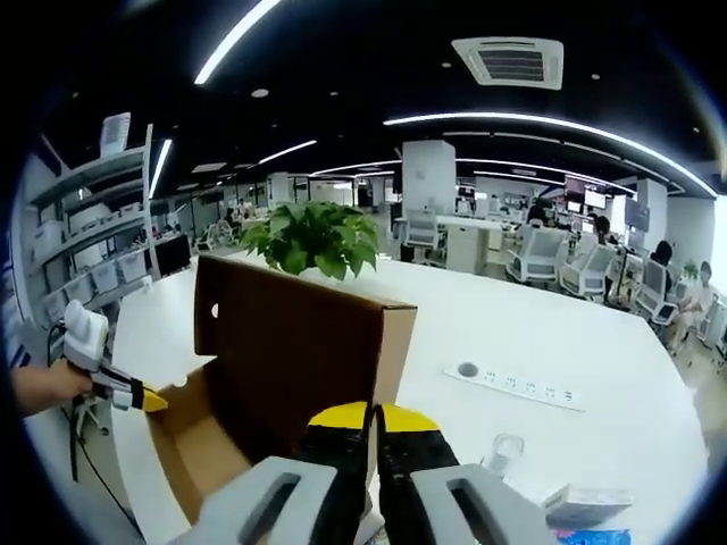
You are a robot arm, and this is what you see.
- From this vantage point, how far off is the power strip at (x=517, y=386)? Roughly is fine. Reply in plain English.
- The power strip at (x=517, y=386) sits about 35 cm away.
- How far away does the spot at pixel (x=387, y=343) sit from the point where this was shot? Roughly is fine. Reply in plain English.
- Somewhere near 11 cm.
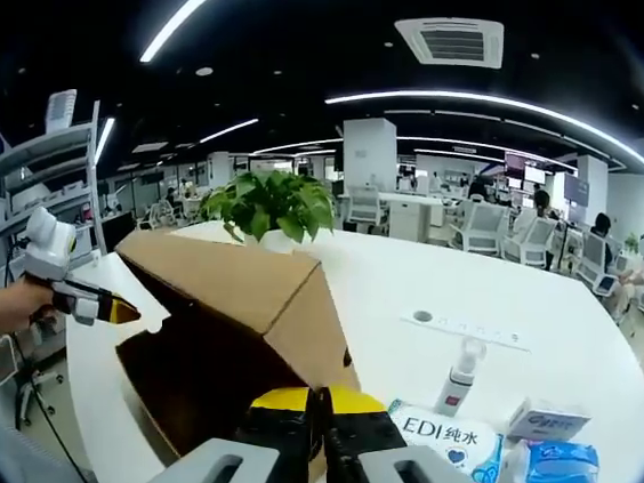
- From this vantage point, how far off is the spot at pixel (x=356, y=308)? Roughly is fine. Reply in plain English.
- The spot at pixel (x=356, y=308) sits about 49 cm away.
- How far away does the wipes pack at (x=445, y=435) sit from the point where this was shot? Roughly is fine. Reply in plain English.
- Somewhere near 14 cm.
